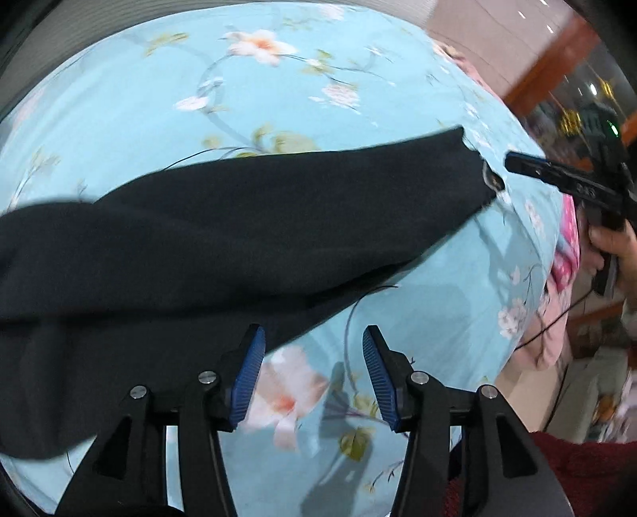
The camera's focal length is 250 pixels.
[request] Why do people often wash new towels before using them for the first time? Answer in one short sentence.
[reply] Washing removes leftover finishes and loose lint, which helps the towels absorb water better.
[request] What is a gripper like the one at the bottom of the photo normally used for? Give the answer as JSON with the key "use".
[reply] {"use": "grasping and holding objects"}
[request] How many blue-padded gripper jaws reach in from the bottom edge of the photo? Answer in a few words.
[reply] Two jaws
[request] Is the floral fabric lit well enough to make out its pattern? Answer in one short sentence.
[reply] Yes, the fabric is bright enough for its pattern to be seen clearly.
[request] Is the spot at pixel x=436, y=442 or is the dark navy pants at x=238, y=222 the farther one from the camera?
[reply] dark navy pants at x=238, y=222
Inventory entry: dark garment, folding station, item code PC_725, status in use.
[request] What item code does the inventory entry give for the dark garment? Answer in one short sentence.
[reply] The item code is PC_725.
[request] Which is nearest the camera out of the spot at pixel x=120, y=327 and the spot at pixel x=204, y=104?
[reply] spot at pixel x=120, y=327
